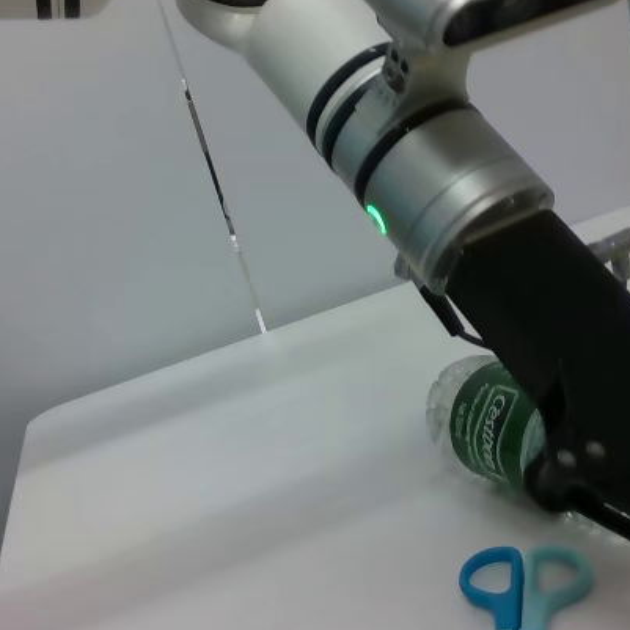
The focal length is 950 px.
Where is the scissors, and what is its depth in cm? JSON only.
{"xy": [522, 610], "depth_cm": 37.8}
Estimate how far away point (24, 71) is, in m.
0.764
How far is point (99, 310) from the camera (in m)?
0.821
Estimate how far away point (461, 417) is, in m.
0.463
